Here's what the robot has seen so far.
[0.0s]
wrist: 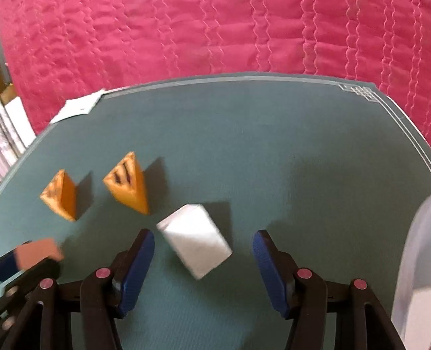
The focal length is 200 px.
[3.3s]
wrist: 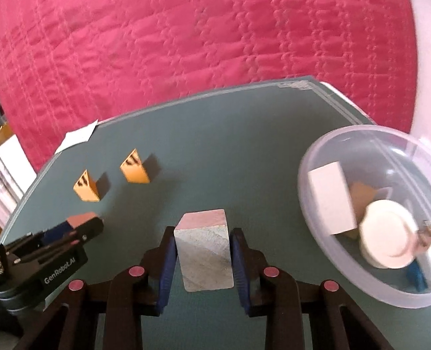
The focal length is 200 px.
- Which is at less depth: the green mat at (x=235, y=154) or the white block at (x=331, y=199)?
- The white block
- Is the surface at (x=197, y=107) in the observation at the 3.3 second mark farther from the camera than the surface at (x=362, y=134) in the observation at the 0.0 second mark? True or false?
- True
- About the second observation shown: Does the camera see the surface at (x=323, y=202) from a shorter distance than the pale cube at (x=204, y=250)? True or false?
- False
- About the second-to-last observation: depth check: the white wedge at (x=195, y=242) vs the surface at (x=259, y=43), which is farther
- The surface at (x=259, y=43)
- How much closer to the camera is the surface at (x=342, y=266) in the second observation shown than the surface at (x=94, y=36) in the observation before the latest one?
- 24.8 cm
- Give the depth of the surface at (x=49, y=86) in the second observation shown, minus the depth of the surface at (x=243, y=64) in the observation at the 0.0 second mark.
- 10.2 cm
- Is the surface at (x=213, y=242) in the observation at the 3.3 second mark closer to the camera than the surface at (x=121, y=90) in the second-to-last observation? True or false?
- True
